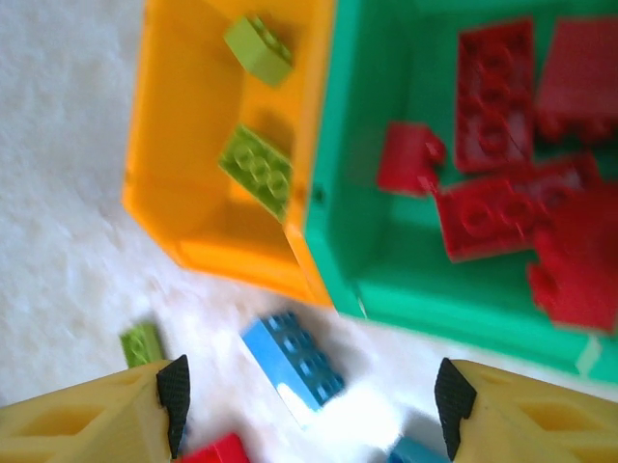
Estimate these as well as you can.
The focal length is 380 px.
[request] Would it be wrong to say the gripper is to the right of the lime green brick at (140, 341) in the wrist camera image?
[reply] no
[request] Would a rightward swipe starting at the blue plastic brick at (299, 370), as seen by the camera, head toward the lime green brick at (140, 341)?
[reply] no
